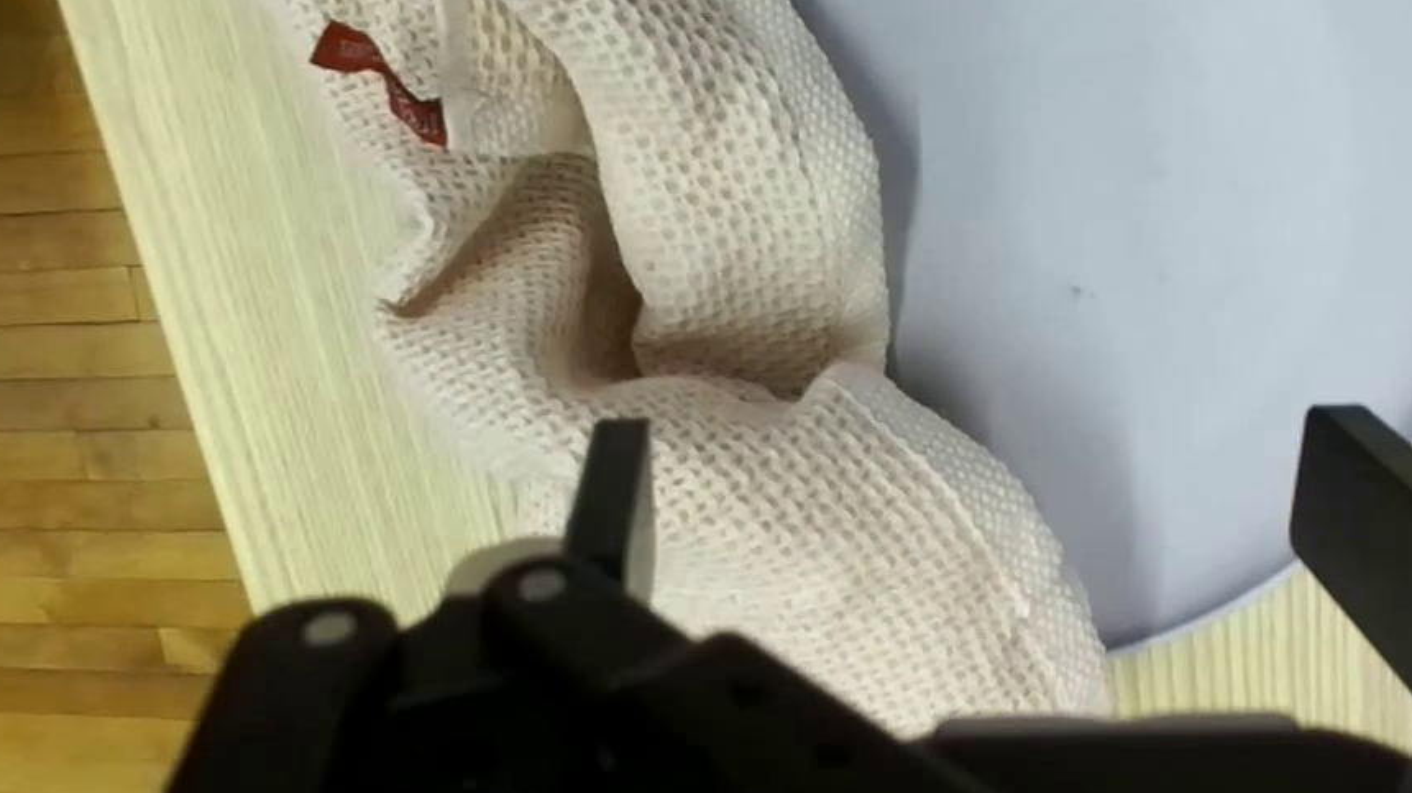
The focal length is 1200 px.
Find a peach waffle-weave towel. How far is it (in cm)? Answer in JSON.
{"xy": [756, 142], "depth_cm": 28.3}
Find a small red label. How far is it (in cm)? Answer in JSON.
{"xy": [348, 51], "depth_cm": 27.9}
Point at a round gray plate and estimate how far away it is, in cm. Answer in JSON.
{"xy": [1199, 109], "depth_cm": 29.4}
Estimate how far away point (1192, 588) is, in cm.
32.3
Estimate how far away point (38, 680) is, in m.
1.386
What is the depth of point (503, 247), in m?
0.308
